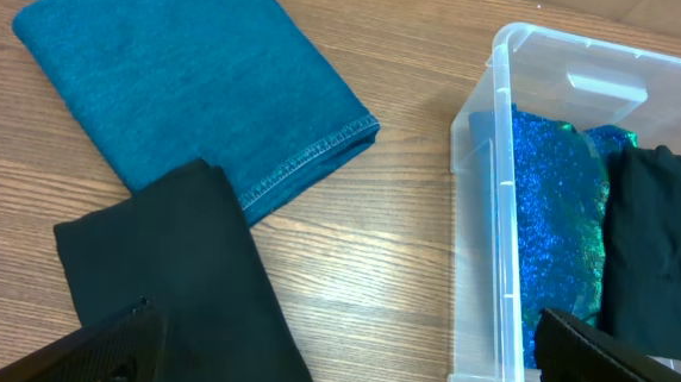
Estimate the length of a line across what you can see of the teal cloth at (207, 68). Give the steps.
True size ≈ 22.3 cm
Edges: (100, 150), (283, 11)
Size in the image = sqrt((283 - 100)^2 + (150 - 11)^2) = 230 px
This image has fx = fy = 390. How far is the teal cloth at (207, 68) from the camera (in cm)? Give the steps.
Distance = focal length * true size / size in the image = 390 * 22.3 / 230 = 37.8 cm
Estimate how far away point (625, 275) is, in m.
0.35
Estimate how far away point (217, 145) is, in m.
0.34
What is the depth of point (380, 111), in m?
0.44
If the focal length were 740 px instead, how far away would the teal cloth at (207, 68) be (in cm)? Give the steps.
Distance = focal length * true size / size in the image = 740 * 22.3 / 230 = 71.7 cm
